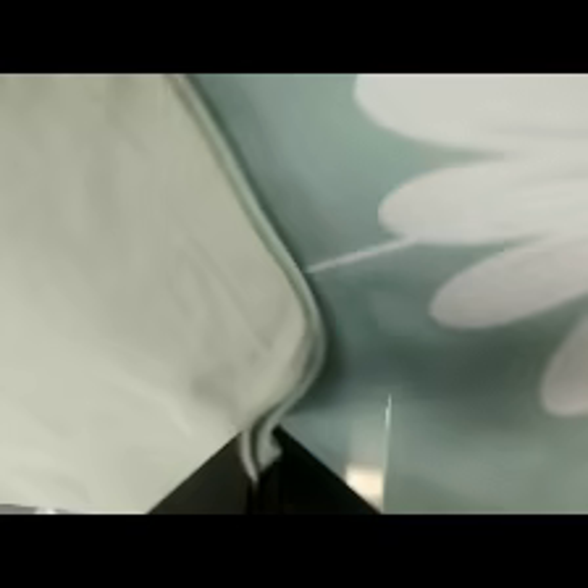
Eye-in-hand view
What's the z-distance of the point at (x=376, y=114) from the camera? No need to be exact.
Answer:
4 in
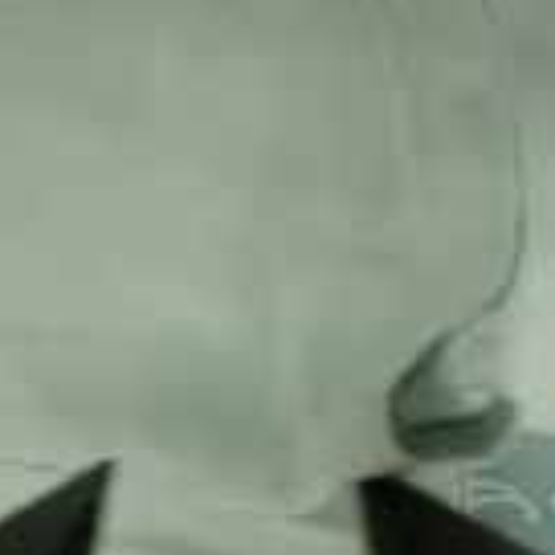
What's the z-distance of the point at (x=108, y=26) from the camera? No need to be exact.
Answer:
8 in
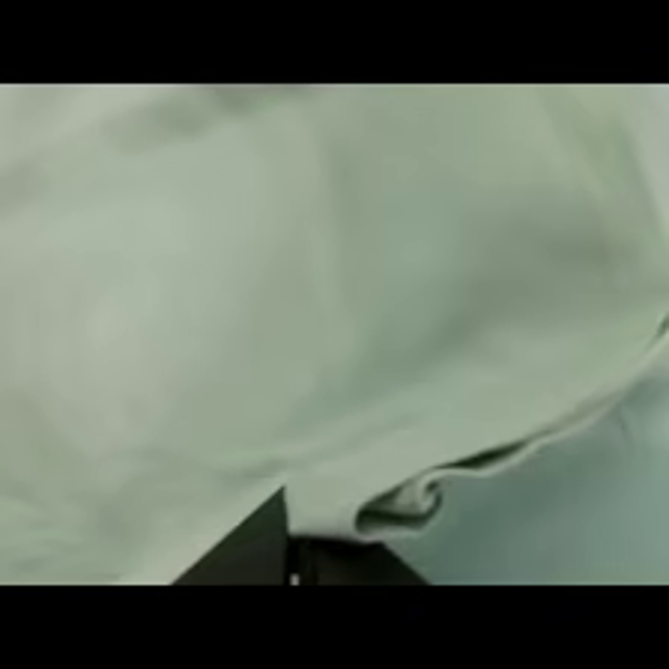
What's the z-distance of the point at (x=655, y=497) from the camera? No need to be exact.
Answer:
11 in
